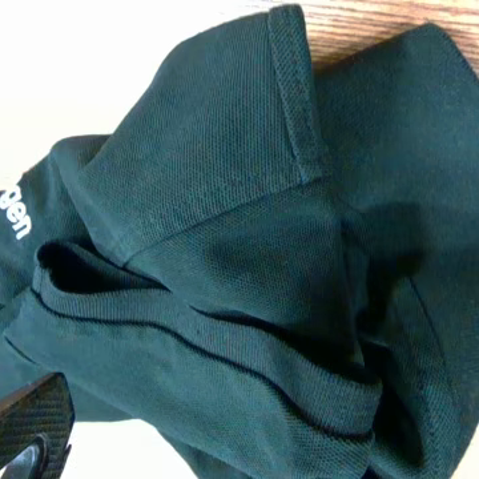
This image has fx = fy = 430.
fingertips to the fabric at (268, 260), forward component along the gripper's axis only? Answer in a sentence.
To be level with the fabric at (268, 260), the gripper must still advance 46 mm.

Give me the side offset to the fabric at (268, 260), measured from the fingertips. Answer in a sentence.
The side-to-side move that centers the gripper on the fabric at (268, 260) is 6 mm to the left.

